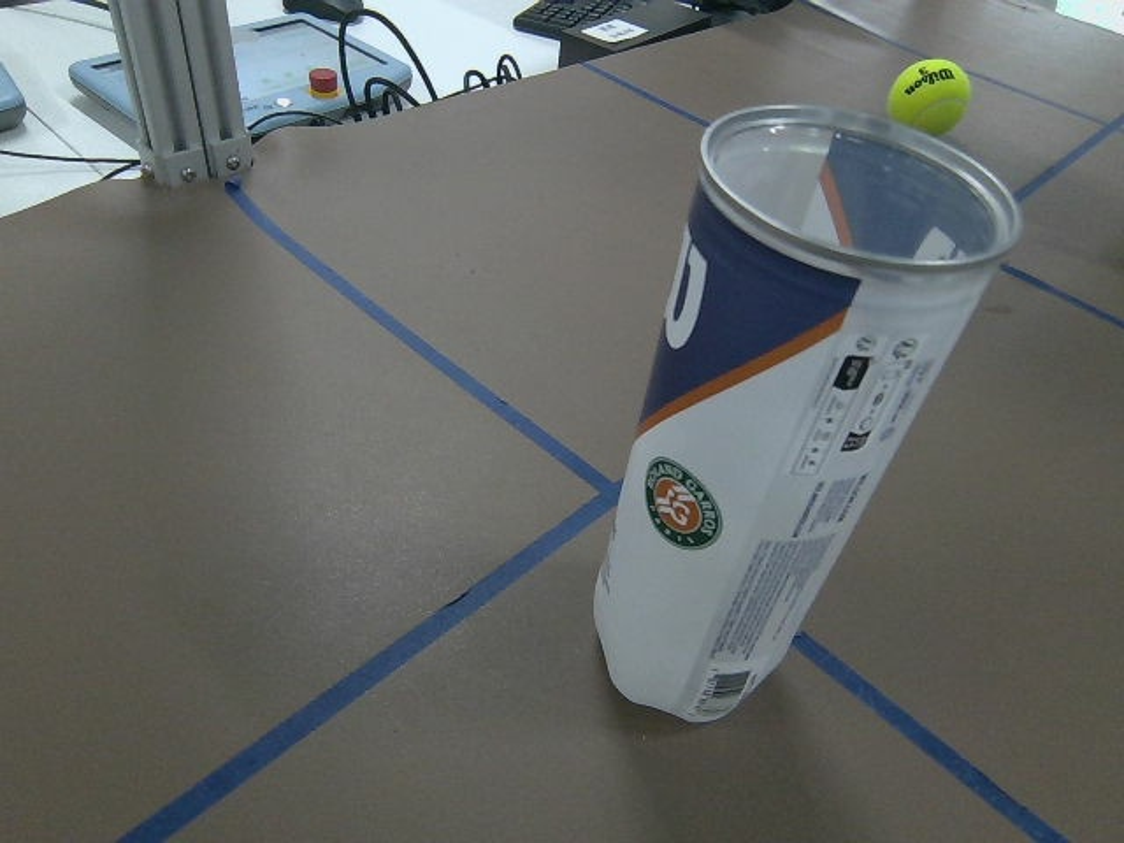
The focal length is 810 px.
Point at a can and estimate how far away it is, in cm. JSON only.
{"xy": [868, 271], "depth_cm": 16.6}
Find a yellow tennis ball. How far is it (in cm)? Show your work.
Position in the image: (931, 92)
Endpoints: (897, 81), (966, 106)
Apparent size = √((966 − 897)² + (106 − 81)²) = 73 px
Real size ≈ 6.4 cm
Depth = focal length × real size ÷ apparent size = 810 × 6.4 ÷ 73 = 71.0 cm
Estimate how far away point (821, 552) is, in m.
0.236
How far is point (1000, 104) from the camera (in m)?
0.852
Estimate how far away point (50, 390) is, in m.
0.402
